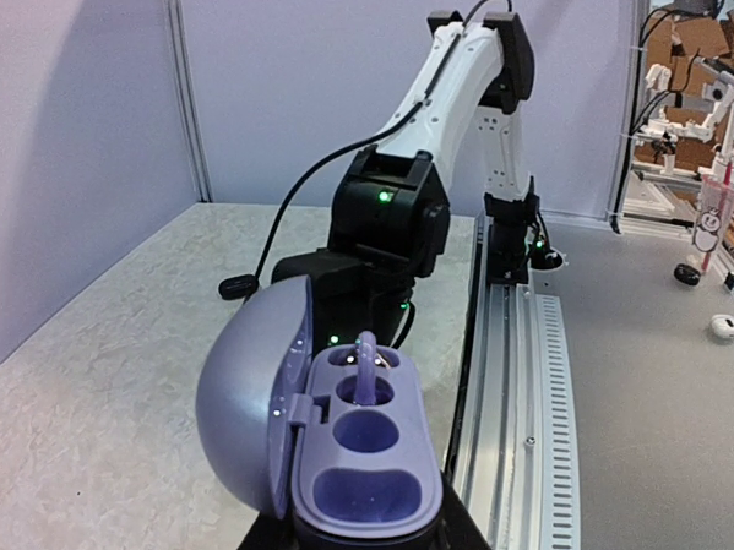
[request] From the camera, how far is the spot at pixel (190, 245), in inches? Leave out the unit.
[reply] 32.0
[request] Relative to the spot at pixel (219, 489), how far back does the spot at pixel (574, 349) sit, in inches? Leave out the unit.
[reply] 5.6
[request] Estimate how far from the lens the spot at pixel (364, 355) is. Report lengths in inches. Leave out the unit.
[reply] 3.7
[request] Hey, which is nearer the camera, the spot at pixel (326, 102) or the spot at pixel (651, 104)?
[reply] spot at pixel (651, 104)
[request] How far do you reckon the spot at pixel (578, 308) is from the spot at pixel (364, 355), in inches? Leave out the unit.
[reply] 22.8
[request] what's the real distance the spot at pixel (574, 349) to the spot at pixel (190, 245)
Report lengths in inches. Leave out the unit.
[reply] 28.7
[request] Looking at this photo, what's the depth of the spot at pixel (578, 308), in inches? Leave out the unit.
[reply] 22.7
